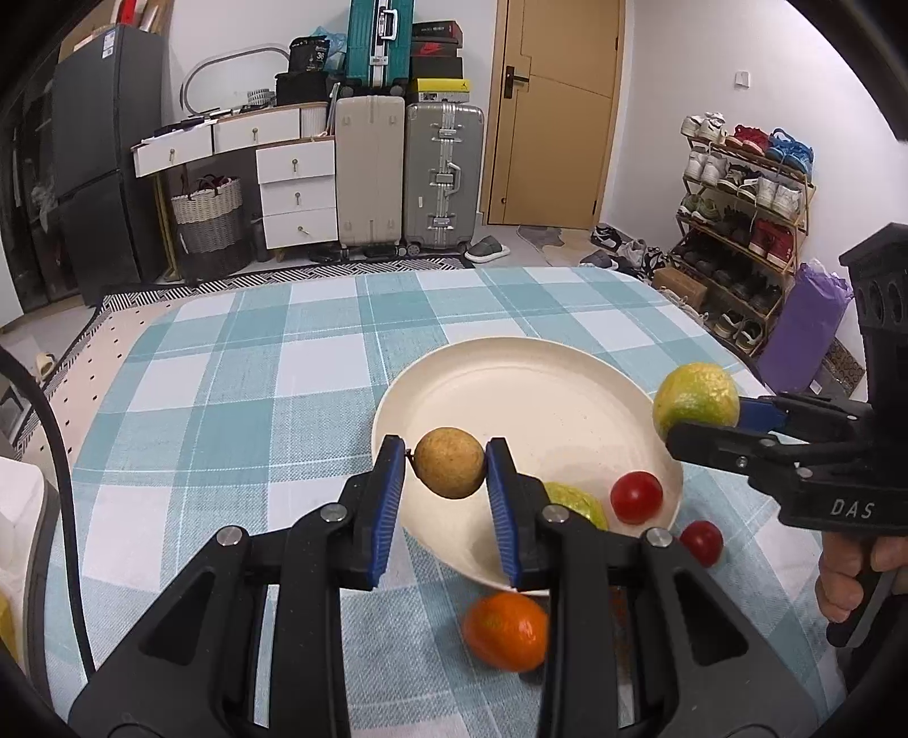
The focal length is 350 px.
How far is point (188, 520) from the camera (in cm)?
15.3
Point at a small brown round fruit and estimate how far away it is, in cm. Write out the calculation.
Pixel: (449, 460)
Edge pixels: (448, 427), (448, 498)
Apparent size = 498 - 427 = 71 px
Actual size ≈ 2.5 cm
Depth = focal length · actual size / apparent size = 350 · 2.5 / 71 = 12.3 cm
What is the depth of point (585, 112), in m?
1.767
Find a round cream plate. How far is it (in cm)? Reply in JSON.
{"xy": [575, 424], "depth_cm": 23.8}
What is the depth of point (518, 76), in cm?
155.9
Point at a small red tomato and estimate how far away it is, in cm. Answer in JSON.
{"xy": [635, 493], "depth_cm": 16.3}
